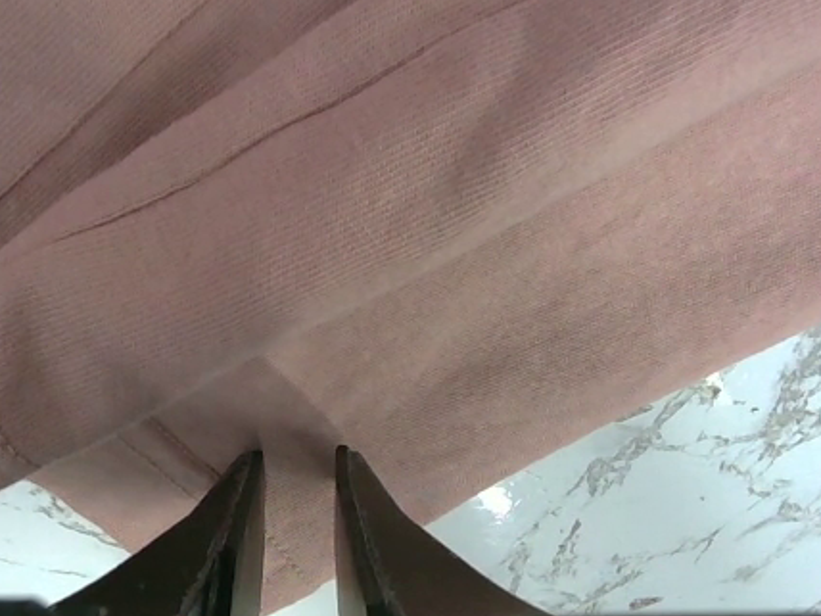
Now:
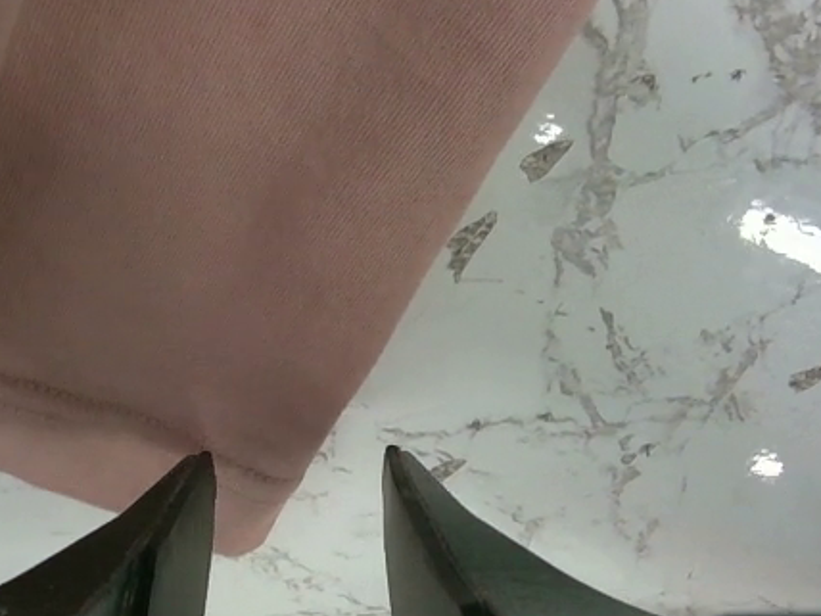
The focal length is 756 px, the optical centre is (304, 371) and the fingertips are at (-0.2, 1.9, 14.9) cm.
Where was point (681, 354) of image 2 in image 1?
[593, 565]
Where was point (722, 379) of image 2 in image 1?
[600, 589]
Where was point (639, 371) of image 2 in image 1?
[563, 568]
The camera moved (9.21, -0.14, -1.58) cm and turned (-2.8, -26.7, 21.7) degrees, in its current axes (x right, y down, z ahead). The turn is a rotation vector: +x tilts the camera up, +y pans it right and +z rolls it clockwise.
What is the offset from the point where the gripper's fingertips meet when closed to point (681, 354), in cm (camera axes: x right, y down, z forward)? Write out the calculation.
Match in image 1: (593, 565)
Lens distortion: small
With the camera's turn undone = (593, 565) rotated by (2.8, 26.7, -21.7) degrees = (1194, 344)
Parallax in x = 1194 − 681 = 513 px
Pixels from centre = 1194 − 304 = 890 px
Depth = (focal length × move right − pixels from centre × move ahead) ÷ parallax = (756 × 9.21 − 890 × (-1.58)) ÷ 513 = (6962.76 − (-1406.2)) ÷ 513 = 8368.96 ÷ 513 = 16.3 cm
Right of the camera = (x − centre x) × depth ÷ focal length = (681 − 304) × 16.3 ÷ 756 = 8.1 cm
Down from the camera = (y − centre y) × depth ÷ focal length = (354 − 371) × 16.3 ÷ 756 = -0.4 cm
Offset = (right, down, depth) − fingertips = (8.1, -0.4, 16.3) − (-0.2, 1.9, 14.9) = (8.3, -2.3, 1.4) cm
Would closing now pinch that exact spot? no
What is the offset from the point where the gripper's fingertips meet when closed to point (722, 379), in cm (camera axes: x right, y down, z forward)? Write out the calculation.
Match in image 1: (600, 589)
Lens distortion: small
With the camera's turn undone = (600, 589) rotated by (2.8, 26.7, -21.7) degrees = (1222, 372)
Parallax in x = 1222 − 722 = 500 px
Pixels from centre = 1222 − 304 = 918 px
Depth = (focal length × move right − pixels from centre × move ahead) ÷ parallax = (756 × 9.21 − 918 × (-1.58)) ÷ 500 = (6962.76 − (-1450.44)) ÷ 500 = 8413.2 ÷ 500 = 16.8 cm
Right of the camera = (x − centre x) × depth ÷ focal length = (722 − 304) × 16.8 ÷ 756 = 9.3 cm
Down from the camera = (y − centre y) × depth ÷ focal length = (379 − 371) × 16.8 ÷ 756 = 0.2 cm
Offset = (right, down, depth) − fingertips = (9.3, 0.2, 16.8) − (-0.2, 1.9, 14.9) = (9.5, -1.7, 1.9) cm
Would closing now pinch that exact spot? no
